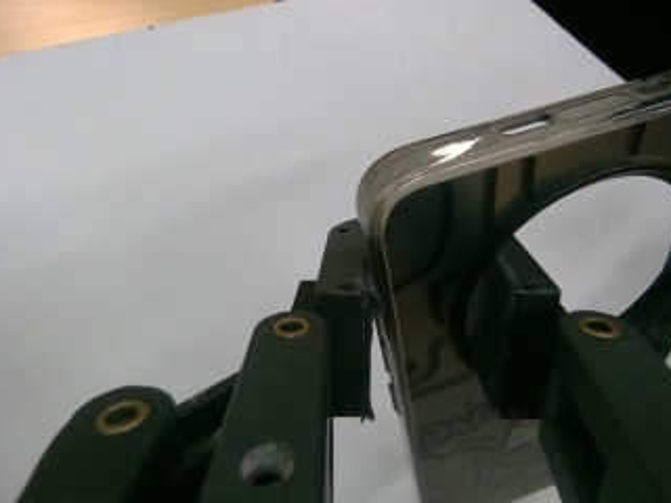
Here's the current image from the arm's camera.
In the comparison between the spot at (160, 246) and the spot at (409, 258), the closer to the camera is the spot at (409, 258).
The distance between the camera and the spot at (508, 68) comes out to 415 mm.
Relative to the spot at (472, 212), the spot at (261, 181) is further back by 205 mm.
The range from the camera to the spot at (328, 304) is 82 mm.
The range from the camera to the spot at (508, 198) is 82 mm.
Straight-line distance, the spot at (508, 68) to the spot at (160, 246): 348 mm.
